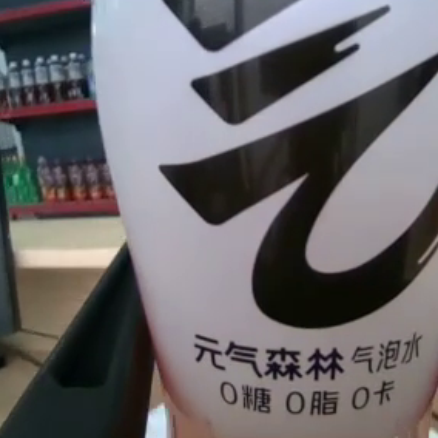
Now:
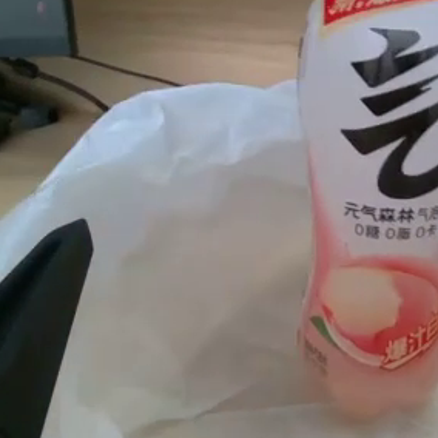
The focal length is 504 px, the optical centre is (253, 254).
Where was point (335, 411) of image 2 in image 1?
out of view
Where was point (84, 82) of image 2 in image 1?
[30, 327]
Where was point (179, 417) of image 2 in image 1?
out of view
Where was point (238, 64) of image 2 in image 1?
hidden
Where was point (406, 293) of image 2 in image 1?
out of view
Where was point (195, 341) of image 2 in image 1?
out of view
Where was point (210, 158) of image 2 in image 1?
out of view
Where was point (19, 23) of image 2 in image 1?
out of view
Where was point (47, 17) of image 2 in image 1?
out of view
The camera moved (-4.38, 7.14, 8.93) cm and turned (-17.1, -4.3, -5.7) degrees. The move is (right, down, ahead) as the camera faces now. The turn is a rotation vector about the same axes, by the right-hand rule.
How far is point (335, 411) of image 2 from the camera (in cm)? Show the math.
In image 1: out of view, so can't triangulate
Estimated depth ≈ 23.3 cm
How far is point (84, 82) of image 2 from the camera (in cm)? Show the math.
In image 1: (30, 327)
Lens distortion: small
Without the rotation = (30, 327) rotated by (17.1, 4.3, 5.7) degrees = (74, 155)
Shift in y = 155 − 82 = 73 px
Pixels from centre = 155 − 254 = -99 px
Depth = (focal length × move down − pixels from centre × move ahead) ÷ shift = (504 × 7.14 − (-99) × 8.93) ÷ 73 = (3598.56 − (-884.07)) ÷ 73 = 4482.63 ÷ 73 = 61.4 cm
